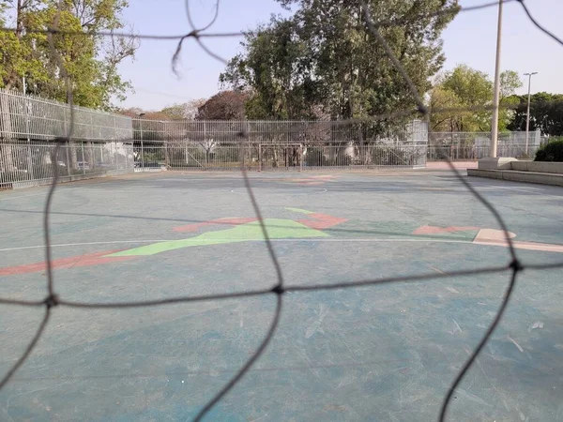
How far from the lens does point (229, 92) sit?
31.9 m

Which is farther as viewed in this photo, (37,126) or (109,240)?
(37,126)

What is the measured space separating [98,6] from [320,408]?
1856 centimetres

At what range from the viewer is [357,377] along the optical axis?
6.45 ft

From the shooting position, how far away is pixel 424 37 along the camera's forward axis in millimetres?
21656

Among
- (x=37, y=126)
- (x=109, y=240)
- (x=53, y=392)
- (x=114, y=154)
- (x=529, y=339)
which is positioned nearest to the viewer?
(x=53, y=392)

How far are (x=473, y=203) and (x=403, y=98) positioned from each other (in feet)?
51.1

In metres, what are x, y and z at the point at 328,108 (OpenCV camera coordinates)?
(2.50, -5.43, 22.55)

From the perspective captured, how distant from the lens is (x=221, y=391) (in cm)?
187

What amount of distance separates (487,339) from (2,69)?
14.6 m

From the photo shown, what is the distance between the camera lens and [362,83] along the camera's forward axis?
2172 centimetres

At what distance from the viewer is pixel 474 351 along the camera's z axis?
220cm

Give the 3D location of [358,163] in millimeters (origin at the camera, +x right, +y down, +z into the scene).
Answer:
(3992, -2444, 22016)

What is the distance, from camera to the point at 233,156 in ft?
70.3

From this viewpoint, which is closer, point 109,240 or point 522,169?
point 109,240

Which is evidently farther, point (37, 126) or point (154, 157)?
point (154, 157)

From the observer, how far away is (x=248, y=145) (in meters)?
20.9

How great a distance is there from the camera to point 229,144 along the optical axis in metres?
21.4

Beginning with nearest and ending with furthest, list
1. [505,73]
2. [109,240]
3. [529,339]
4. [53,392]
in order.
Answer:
[53,392] < [529,339] < [109,240] < [505,73]

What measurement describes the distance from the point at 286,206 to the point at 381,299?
15.6 ft

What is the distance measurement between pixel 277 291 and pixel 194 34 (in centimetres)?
181

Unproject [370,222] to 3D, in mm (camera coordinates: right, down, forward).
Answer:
(1228, 162, 5910)

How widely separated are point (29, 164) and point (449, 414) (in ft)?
45.1
